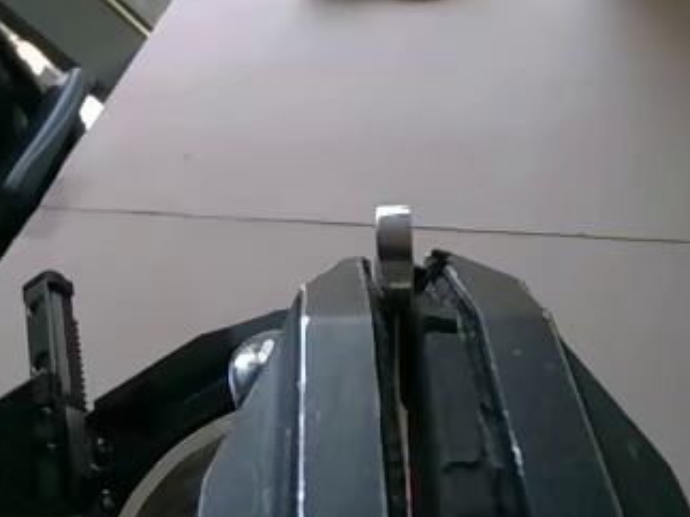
Give a pixel on the spoon handle, and its distance along the optical axis in mm. It may not be in the frame, in which case answer "can't see it". 396,242, 95 millimeters
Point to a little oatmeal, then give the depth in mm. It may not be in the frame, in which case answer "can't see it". can't see it
Work out which of the surface at 680,500 and the surface at 82,193 is closer to the camera. surface at 680,500
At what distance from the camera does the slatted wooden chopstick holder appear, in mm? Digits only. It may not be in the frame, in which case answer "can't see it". can't see it
